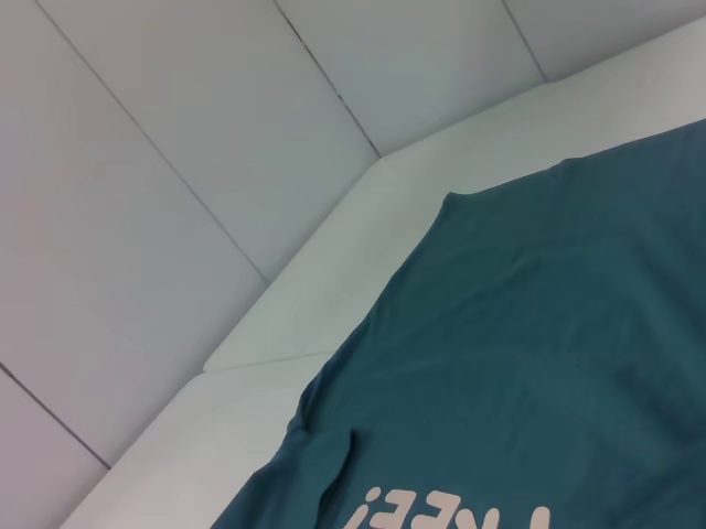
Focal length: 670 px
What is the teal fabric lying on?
The teal fabric is lying on a white surface.

Distance of the spot at pixel 265,219 relative to the shirt near 530,331? Give it in meters.
0.678 m

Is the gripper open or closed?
Can't tell, no gripper visible

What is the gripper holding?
The gripper isn't in view, so it can't be seen holding anything.

Ranking the spot at pixel 670,137 and the shirt near 530,331 by distance from the camera, which comes out farther?
the spot at pixel 670,137

Let me know the depth of the spot at pixel 426,422. Give it in meters.
0.544 m

